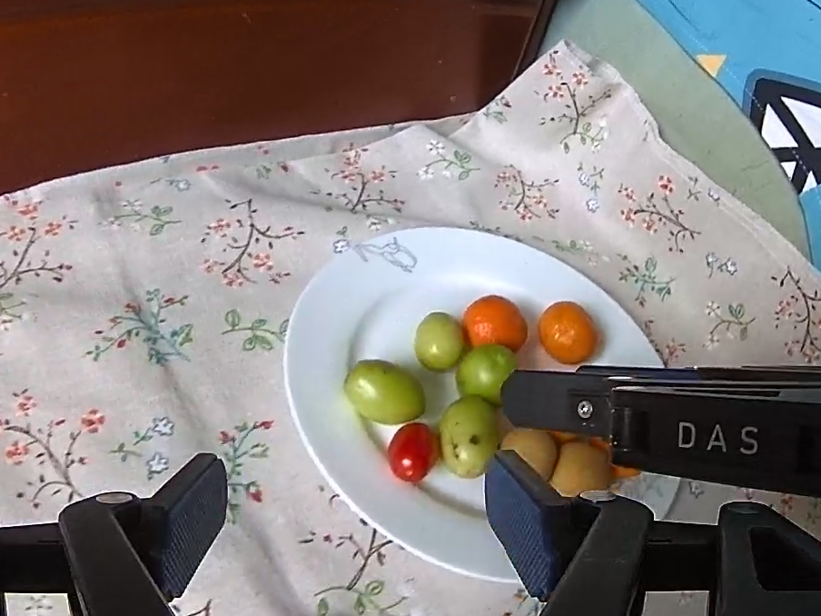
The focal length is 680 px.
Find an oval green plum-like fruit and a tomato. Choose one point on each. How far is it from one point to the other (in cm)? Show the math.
Oval green plum-like fruit: pixel (380, 391), depth ≈ 28.3 cm
Tomato: pixel (410, 452), depth ≈ 27.1 cm
Offset in the image plane ≈ 2.7 cm
Depth offset = 28.3 − 27.1 = 1.2 cm
Distance = √(offset in the image plane² + depth offset²) = √(2.7² + 1.2²) = 3.0 cm
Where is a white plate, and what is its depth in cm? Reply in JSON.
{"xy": [365, 304], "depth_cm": 34.0}
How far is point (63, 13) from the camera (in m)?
0.28
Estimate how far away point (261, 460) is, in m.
0.28
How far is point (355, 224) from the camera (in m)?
0.38
